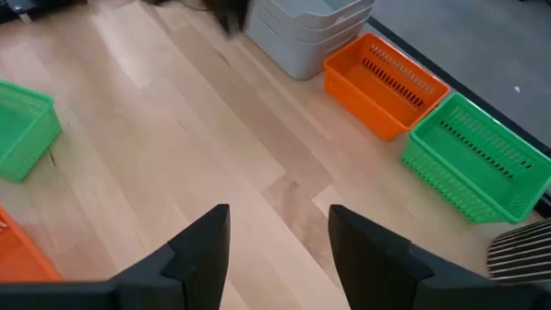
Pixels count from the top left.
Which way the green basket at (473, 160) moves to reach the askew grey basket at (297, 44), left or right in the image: left.
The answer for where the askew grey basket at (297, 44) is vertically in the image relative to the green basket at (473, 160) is up.
